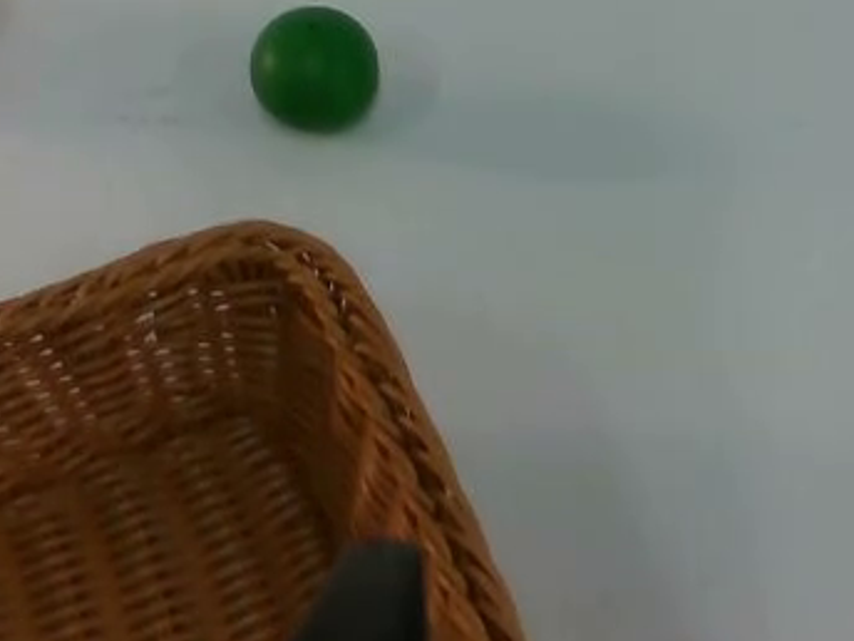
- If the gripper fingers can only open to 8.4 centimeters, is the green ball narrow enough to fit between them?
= Yes.
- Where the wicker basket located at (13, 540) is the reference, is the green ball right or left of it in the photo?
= right
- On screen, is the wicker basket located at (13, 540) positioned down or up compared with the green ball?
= down
